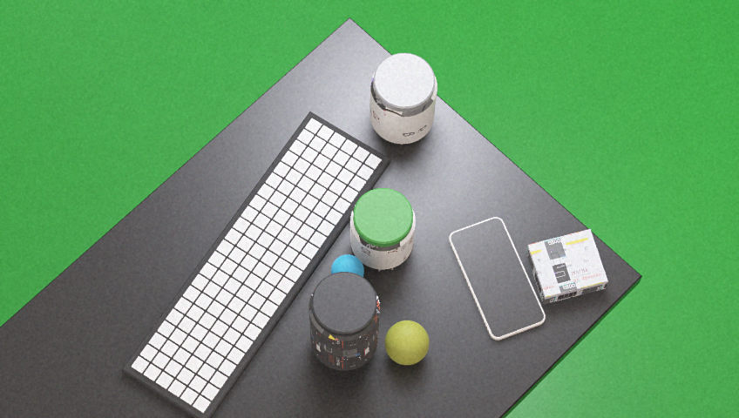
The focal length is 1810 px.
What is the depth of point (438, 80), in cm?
333.6
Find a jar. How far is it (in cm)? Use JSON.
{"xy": [383, 229], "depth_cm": 227.8}
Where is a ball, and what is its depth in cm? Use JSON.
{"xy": [406, 342], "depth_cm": 226.9}
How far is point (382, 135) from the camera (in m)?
2.42
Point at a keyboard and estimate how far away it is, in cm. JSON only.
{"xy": [255, 268], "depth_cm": 234.5}
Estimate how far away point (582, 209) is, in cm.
324.2
